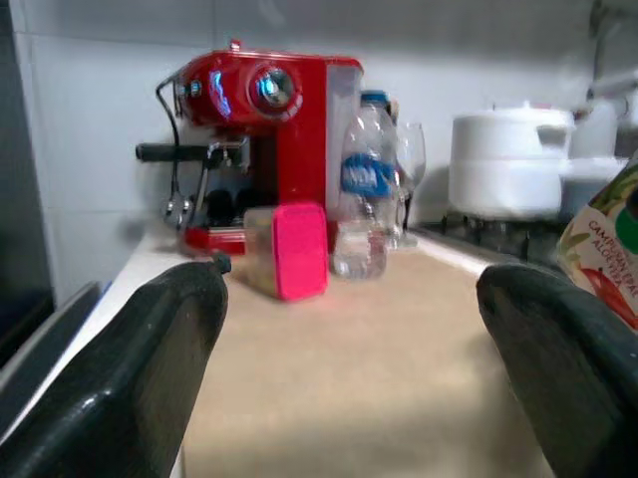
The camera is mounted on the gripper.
will need to grip the pink-lidded container, how wide is it
[a] 75 millimeters
[b] 18 millimeters
[c] 9 millimeters
[d] 36 millimeters
a
Give an estimate of the distance between the pink-lidded container at (286, 238) and the beige cloth at (375, 378).
[a] 74 millimeters
[b] 144 millimeters
[c] 281 millimeters
b
